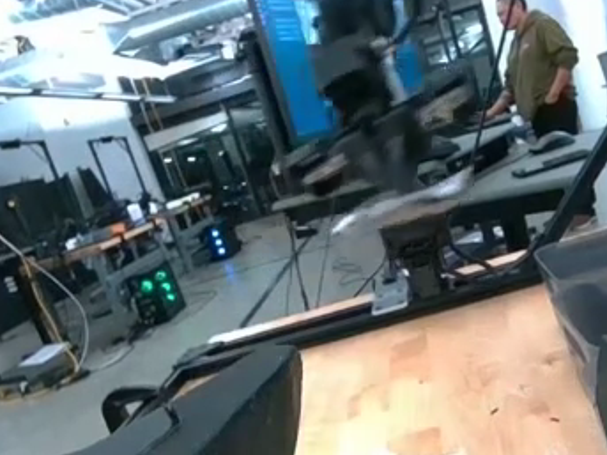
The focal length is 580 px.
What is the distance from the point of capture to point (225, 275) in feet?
17.614

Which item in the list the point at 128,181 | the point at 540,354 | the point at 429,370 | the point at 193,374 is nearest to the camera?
the point at 540,354

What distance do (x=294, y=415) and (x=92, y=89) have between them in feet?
19.460

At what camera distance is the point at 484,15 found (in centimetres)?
471.2

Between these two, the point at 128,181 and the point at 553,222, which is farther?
the point at 128,181

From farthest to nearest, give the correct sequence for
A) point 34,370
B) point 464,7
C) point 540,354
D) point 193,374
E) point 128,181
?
1. point 128,181
2. point 464,7
3. point 34,370
4. point 193,374
5. point 540,354

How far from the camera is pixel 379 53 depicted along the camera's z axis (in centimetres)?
48.7

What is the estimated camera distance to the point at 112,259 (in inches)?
197.51

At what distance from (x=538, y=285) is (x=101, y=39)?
5.554 m

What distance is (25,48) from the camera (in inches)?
217.45

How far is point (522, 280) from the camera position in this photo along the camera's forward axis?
0.716 meters

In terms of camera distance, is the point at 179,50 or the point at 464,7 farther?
the point at 179,50

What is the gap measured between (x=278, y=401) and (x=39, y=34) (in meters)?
6.120

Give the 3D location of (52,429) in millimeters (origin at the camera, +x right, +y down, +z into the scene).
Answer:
(-1389, 1138, 3403)

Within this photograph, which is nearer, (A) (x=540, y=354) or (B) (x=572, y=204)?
(A) (x=540, y=354)

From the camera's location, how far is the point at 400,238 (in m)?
0.762

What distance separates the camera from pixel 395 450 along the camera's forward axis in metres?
0.466

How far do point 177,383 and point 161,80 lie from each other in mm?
5174

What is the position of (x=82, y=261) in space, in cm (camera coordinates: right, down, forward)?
(-168.6, 27.0, 475.5)

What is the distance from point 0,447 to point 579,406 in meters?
3.694

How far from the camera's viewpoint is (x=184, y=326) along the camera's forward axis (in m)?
4.484

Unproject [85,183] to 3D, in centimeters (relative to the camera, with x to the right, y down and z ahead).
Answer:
(-181.9, -36.8, 525.0)

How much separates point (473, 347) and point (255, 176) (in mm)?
4985
